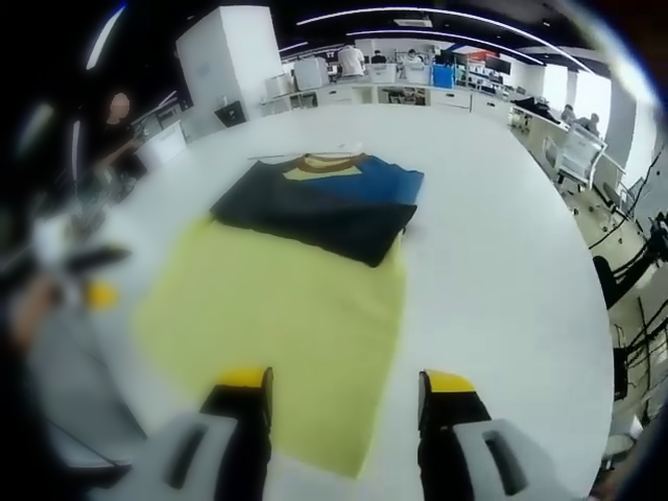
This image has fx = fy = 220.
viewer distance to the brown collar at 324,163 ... 37.7 cm
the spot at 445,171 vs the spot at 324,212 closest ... the spot at 324,212
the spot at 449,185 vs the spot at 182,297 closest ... the spot at 182,297
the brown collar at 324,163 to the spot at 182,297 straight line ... 32.8 cm
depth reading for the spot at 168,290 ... 24.0 cm
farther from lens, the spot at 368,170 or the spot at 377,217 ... the spot at 368,170
